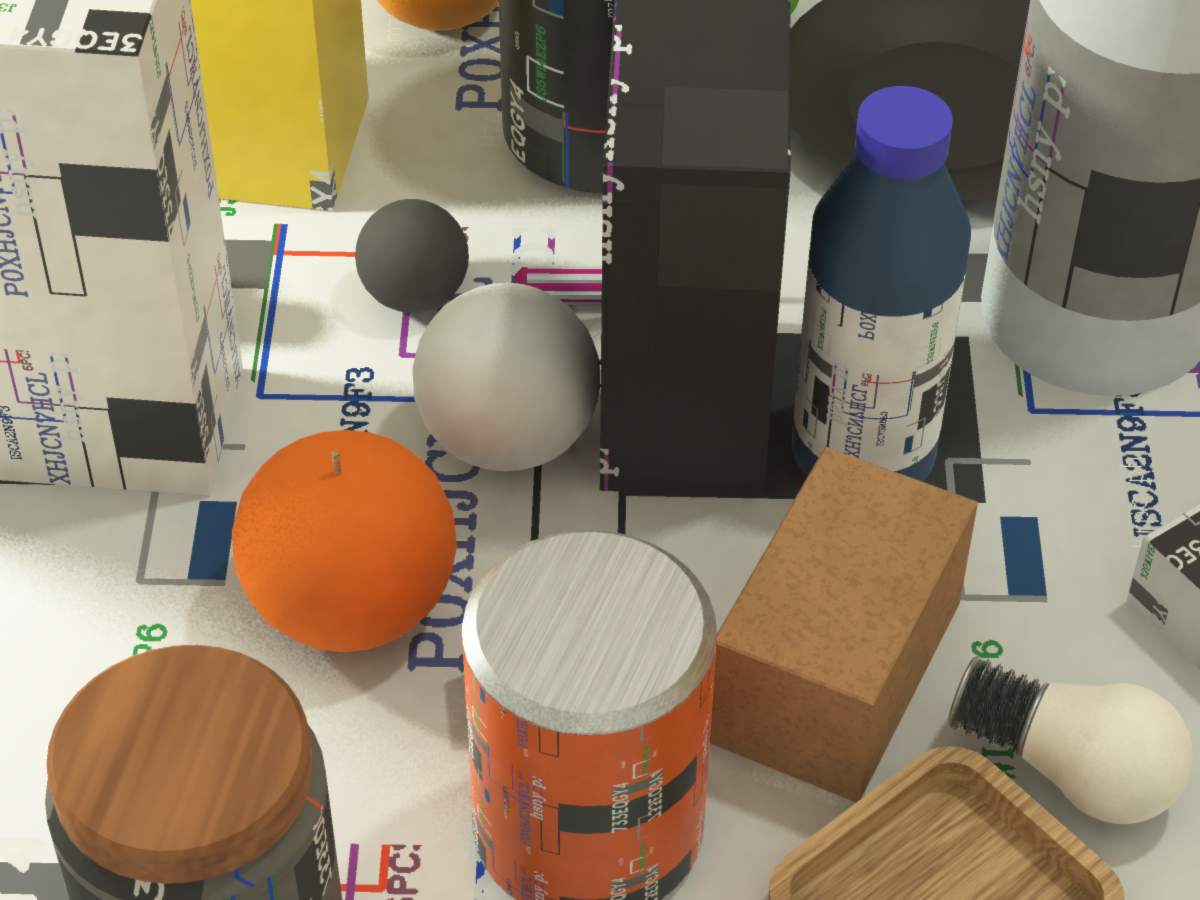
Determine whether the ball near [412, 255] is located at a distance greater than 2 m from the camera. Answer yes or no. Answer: no
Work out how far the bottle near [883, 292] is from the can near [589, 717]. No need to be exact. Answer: 0.20 m
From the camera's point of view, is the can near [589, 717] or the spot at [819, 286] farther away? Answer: the spot at [819, 286]
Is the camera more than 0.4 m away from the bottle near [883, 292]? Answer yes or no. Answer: yes
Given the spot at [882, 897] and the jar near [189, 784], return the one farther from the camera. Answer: the spot at [882, 897]
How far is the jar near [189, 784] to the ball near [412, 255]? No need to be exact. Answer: 0.30 m
